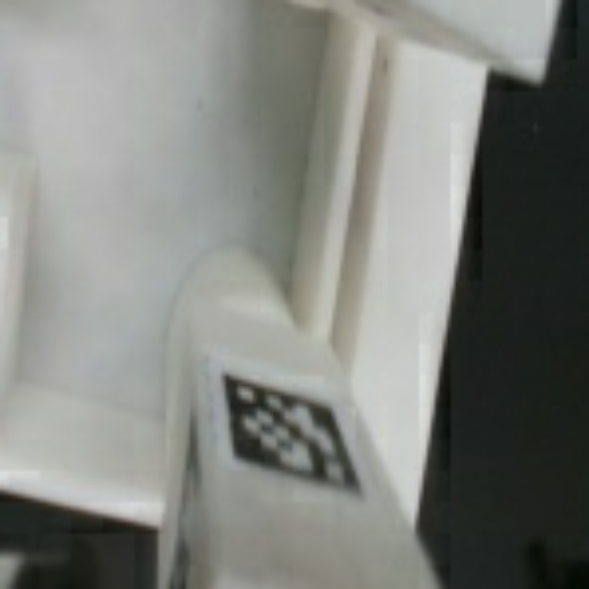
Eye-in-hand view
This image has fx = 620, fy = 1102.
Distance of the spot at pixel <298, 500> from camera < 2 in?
No
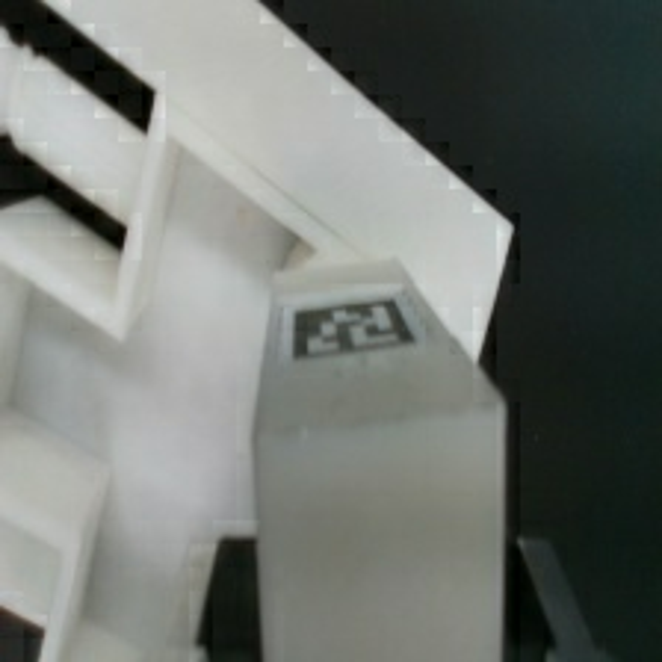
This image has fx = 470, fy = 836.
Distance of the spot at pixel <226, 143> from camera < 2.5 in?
No
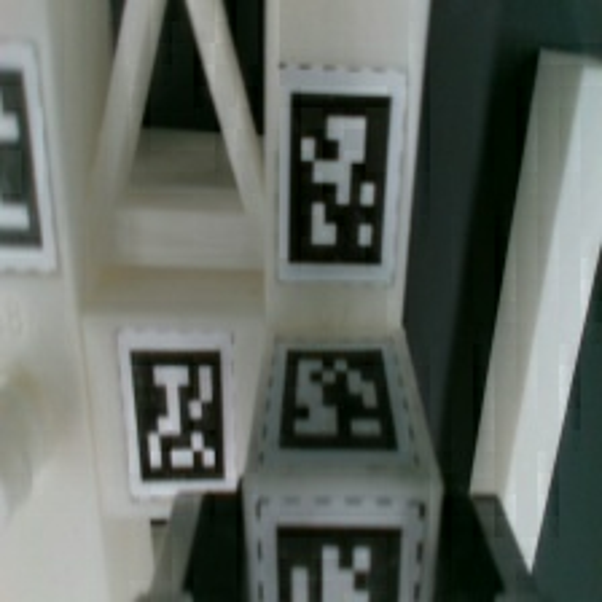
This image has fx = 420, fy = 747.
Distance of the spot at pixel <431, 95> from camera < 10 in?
Yes
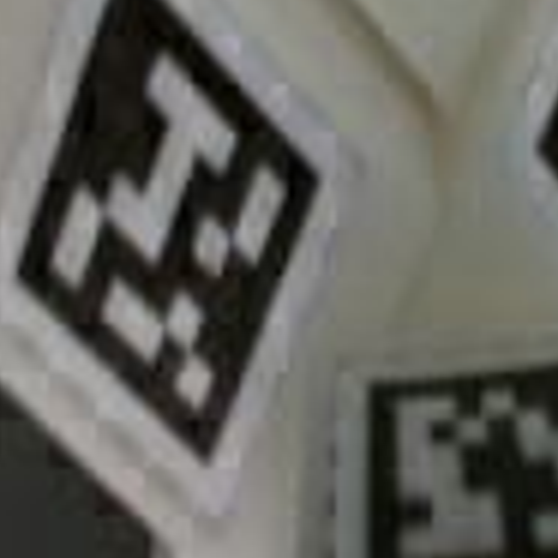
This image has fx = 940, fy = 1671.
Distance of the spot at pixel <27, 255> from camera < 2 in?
No
